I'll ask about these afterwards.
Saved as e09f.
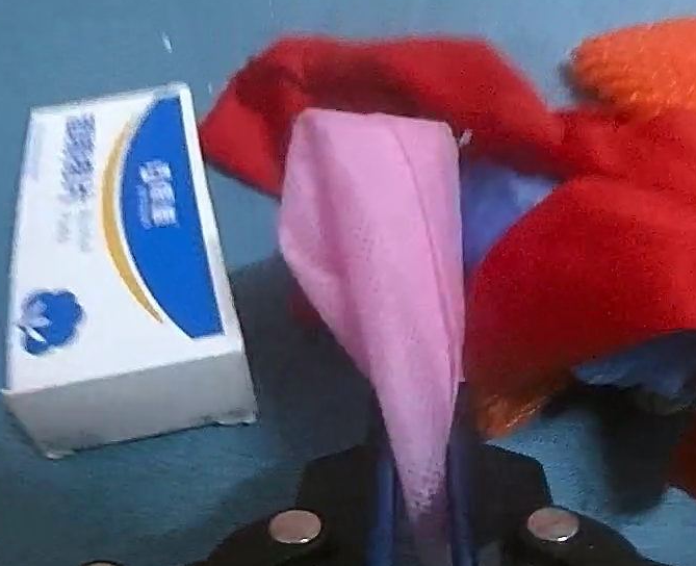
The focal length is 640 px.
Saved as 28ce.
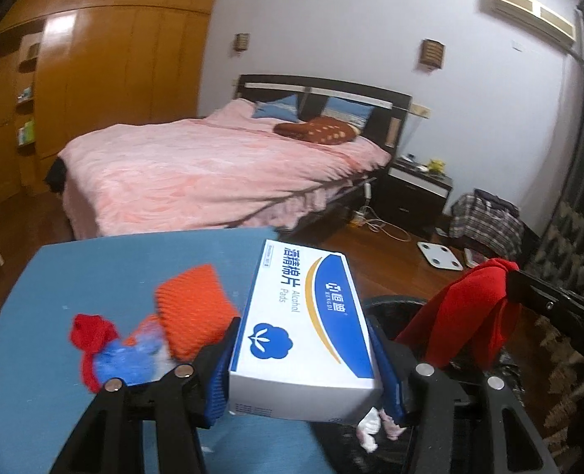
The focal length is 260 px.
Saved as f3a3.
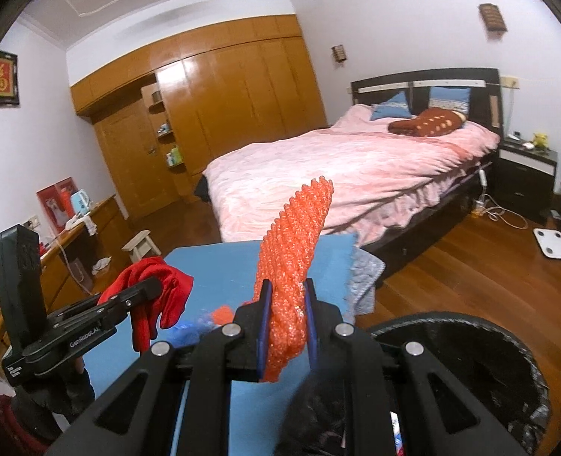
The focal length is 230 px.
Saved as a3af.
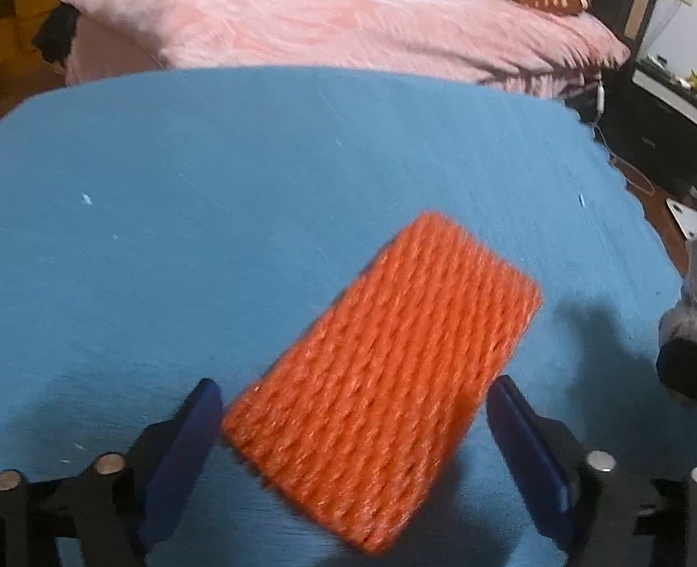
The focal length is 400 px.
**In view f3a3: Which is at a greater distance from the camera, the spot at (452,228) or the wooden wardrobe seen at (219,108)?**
The wooden wardrobe seen at (219,108) is deeper.

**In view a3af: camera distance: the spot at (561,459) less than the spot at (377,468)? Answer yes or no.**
Yes.

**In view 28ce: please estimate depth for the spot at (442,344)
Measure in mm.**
The spot at (442,344) sits about 131mm away.

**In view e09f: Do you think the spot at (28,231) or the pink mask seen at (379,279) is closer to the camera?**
The pink mask seen at (379,279) is closest.

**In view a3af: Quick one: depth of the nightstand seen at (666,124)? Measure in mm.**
1199mm or so.

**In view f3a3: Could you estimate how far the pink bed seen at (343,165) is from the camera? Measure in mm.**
Close to 953mm.

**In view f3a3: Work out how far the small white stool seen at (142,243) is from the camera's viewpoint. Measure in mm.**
1833mm from the camera.

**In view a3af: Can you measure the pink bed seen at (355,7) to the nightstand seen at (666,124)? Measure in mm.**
Around 1550mm, point to point.

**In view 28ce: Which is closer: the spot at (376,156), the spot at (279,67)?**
The spot at (376,156) is the nearer one.

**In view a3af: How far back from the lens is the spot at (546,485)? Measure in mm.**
Close to 69mm.

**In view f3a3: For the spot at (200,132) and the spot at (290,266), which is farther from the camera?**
It's the spot at (200,132).

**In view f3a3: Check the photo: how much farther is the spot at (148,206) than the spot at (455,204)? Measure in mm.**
Around 2372mm, I think.

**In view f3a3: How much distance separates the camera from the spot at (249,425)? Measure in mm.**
I'd estimate 214mm.

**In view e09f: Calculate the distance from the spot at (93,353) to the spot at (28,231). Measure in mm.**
approx 44mm

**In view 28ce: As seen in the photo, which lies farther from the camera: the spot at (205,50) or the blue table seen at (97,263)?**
It's the spot at (205,50).

